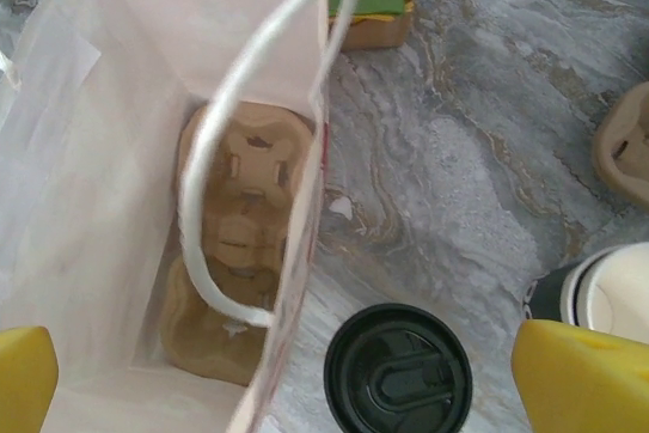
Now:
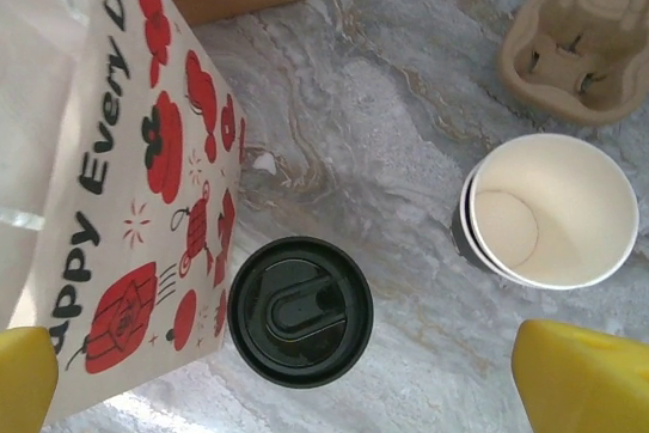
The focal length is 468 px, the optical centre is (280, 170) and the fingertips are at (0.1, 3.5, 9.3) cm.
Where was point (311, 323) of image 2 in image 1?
[415, 399]
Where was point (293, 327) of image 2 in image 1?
[396, 399]
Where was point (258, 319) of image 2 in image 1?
[361, 387]
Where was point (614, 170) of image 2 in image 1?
out of view
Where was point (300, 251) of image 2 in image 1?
[408, 322]
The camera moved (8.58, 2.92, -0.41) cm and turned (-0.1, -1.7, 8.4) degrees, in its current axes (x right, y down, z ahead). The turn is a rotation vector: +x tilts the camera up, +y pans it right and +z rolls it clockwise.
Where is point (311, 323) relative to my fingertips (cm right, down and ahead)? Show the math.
In image 1: (415, 399)
Lens distortion: small
Corrected for the turn = (415, 399) rotated by (0.1, 1.7, -8.4) degrees = (462, 377)
Parallax in x = 462 - 311 = 151 px
Pixels from centre = 462 - 280 = 182 px
Depth = (focal length * move right - pixels from centre * move ahead) / parallax = (468 * 8.58 - 182 * (-0.41)) / 151 = (4015.44 - (-74.62)) / 151 = 4090.06 / 151 = 27.1 cm
Right of the camera = (x - centre x) * depth / focal length = (311 - 280) * 27.1 / 468 = 1.8 cm
Down from the camera = (y - centre y) * depth / focal length = (323 - 170) * 27.1 / 468 = 8.9 cm
Offset = (right, down, depth) - fingertips = (1.8, 8.9, 27.1) - (0.1, 3.5, 9.3) = (1.7, 5.4, 17.8) cm
Between the fingers? no
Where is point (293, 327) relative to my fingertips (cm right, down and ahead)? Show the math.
In image 1: (396, 399)
Lens distortion: small
Corrected for the turn = (396, 399) rotated by (0.1, 1.7, -8.4) degrees = (443, 379)
Parallax in x = 443 - 293 = 150 px
Pixels from centre = 443 - 280 = 163 px
Depth = (focal length * move right - pixels from centre * move ahead) / parallax = (468 * 8.58 - 163 * (-0.41)) / 150 = (4015.44 - (-66.83)) / 150 = 4082.27 / 150 = 27.2 cm
Right of the camera = (x - centre x) * depth / focal length = (293 - 280) * 27.2 / 468 = 0.8 cm
Down from the camera = (y - centre y) * depth / focal length = (327 - 170) * 27.2 / 468 = 9.1 cm
Offset = (right, down, depth) - fingertips = (0.8, 9.1, 27.2) - (0.1, 3.5, 9.3) = (0.7, 5.6, 17.9) cm
Between the fingers? no
